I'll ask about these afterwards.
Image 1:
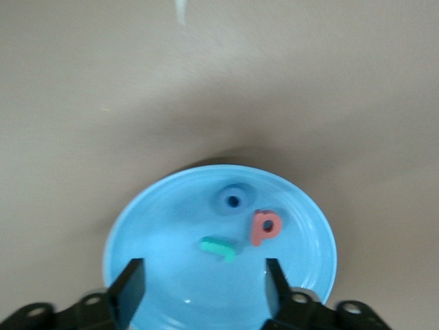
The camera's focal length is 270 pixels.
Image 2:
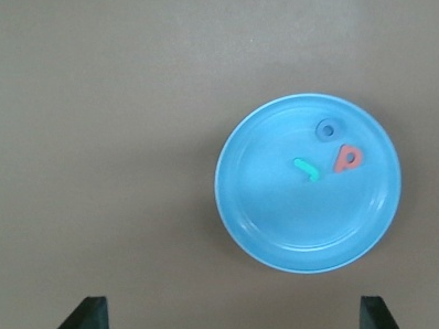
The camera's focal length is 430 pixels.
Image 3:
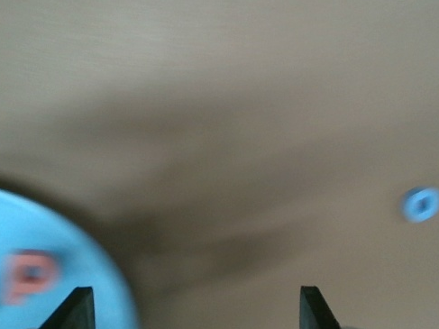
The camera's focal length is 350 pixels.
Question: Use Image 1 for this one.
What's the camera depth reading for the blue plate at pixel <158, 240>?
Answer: 23.0 centimetres

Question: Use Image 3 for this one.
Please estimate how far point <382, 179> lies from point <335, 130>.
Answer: 5.5 centimetres

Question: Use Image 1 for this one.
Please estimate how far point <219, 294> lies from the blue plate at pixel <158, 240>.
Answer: 7.9 centimetres

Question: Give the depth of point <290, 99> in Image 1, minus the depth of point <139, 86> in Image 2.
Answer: -26.0 centimetres

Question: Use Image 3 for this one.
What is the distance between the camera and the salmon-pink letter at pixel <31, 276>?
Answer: 20.5 centimetres

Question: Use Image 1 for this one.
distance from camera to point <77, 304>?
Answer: 10.9 centimetres

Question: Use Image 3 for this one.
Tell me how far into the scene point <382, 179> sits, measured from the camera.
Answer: 25.1 centimetres

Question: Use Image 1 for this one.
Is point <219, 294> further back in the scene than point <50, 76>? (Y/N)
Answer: Y

